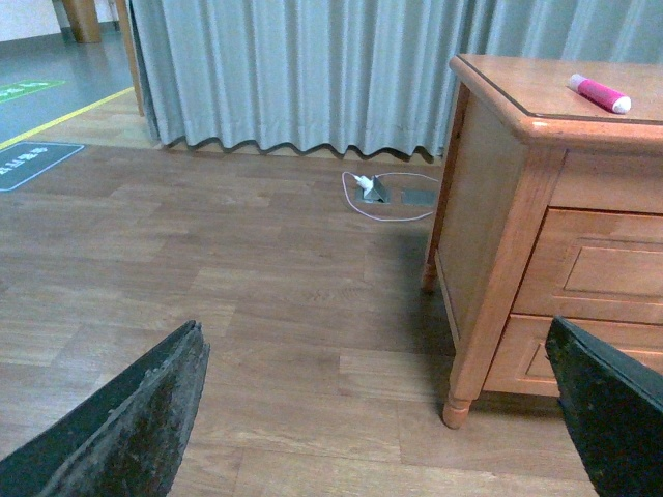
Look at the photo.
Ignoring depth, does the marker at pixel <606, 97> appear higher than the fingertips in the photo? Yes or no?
Yes.
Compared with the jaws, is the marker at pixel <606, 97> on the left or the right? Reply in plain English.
In the photo, the marker at pixel <606, 97> is found to the right of the gripper.
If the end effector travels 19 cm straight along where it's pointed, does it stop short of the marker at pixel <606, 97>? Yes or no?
Yes.
